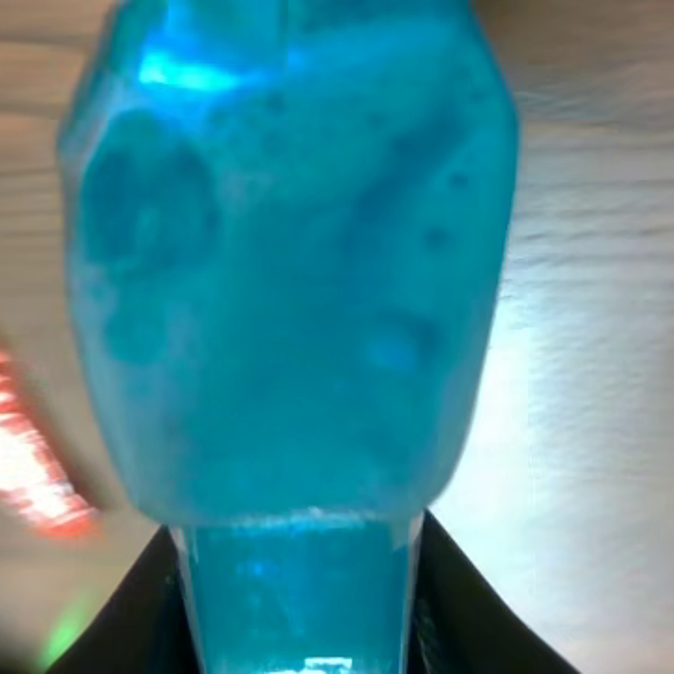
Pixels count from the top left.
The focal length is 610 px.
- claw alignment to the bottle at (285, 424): right: 0.0 inches, then up: 1.4 inches
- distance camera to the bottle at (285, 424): 2.5 inches
